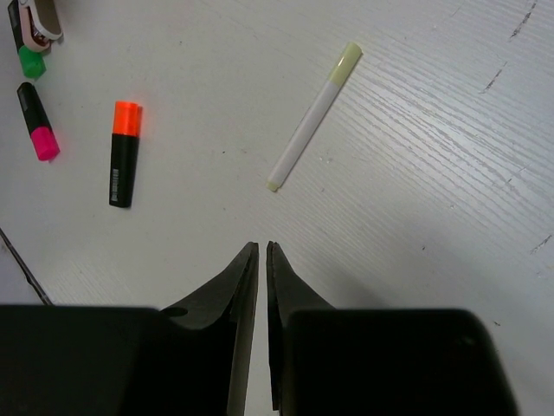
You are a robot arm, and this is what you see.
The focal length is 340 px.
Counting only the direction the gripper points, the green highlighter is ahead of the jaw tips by 31.1 cm.
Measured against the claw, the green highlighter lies left.
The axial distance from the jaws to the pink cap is 22.7 cm.
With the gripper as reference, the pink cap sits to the left.
